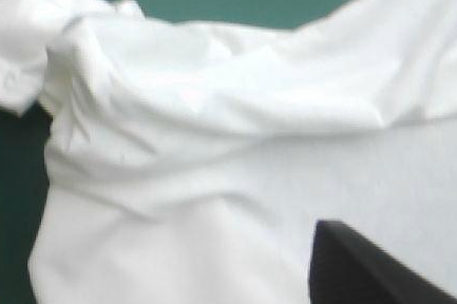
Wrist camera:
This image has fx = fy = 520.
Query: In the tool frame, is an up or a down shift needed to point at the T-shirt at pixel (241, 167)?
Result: down
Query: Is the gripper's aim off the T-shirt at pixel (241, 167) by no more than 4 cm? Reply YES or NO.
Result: NO
